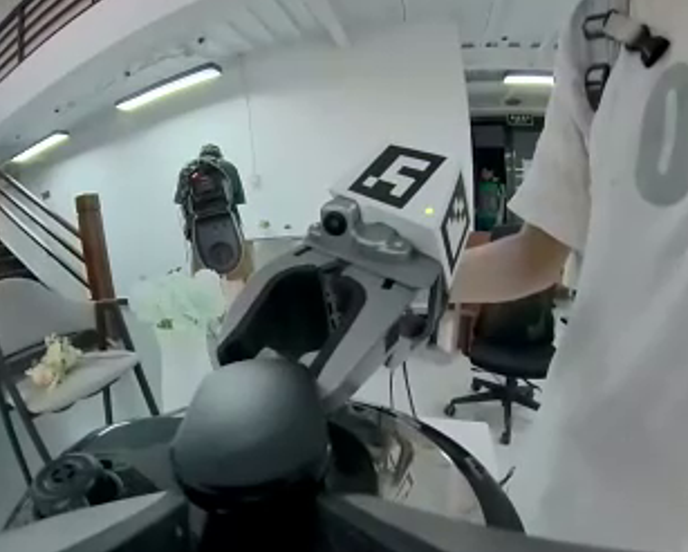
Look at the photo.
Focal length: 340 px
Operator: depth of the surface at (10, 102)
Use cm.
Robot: 218.9cm.
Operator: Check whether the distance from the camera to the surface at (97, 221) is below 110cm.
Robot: No.
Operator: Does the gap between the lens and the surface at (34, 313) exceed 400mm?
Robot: Yes.
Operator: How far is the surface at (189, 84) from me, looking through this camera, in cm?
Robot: 271.8cm.
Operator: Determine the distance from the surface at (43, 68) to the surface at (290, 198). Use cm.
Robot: 259.1cm.
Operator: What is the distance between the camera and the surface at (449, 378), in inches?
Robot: 95.7in.
